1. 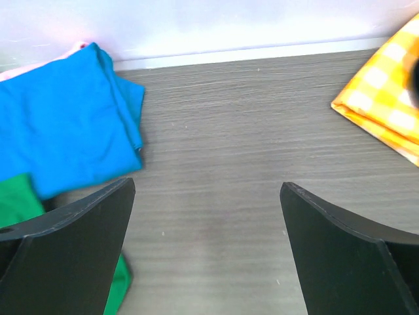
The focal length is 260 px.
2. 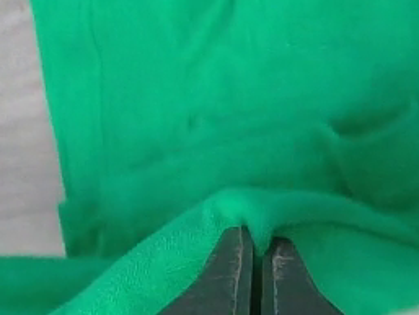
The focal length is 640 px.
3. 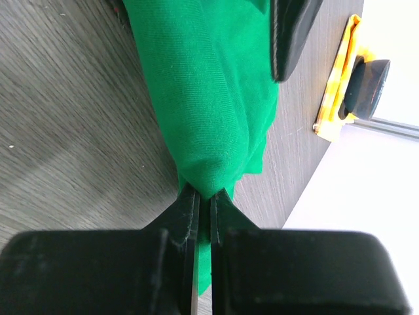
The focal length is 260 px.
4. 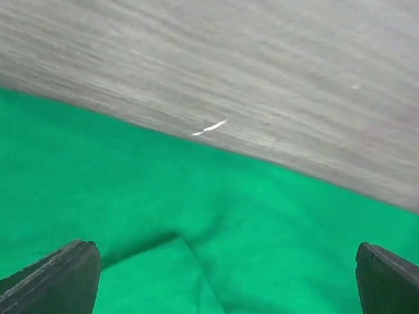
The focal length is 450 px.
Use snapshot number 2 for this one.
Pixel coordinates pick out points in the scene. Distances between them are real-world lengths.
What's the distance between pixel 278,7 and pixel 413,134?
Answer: Straight line: 7.8 cm.
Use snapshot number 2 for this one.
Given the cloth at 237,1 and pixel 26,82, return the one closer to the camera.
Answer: The cloth at 237,1 is closer.
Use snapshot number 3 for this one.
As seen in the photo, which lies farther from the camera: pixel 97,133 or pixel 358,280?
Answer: Pixel 97,133 is farther.
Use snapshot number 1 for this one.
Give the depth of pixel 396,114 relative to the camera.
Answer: Around 31.9 cm.
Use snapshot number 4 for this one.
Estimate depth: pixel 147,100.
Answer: About 27.0 cm from the camera.
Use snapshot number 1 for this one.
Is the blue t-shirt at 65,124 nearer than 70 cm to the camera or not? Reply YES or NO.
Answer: YES
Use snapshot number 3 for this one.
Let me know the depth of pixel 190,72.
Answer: I'd estimate 11.0 cm.
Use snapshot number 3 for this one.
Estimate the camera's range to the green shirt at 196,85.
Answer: Somewhere near 11.2 cm.
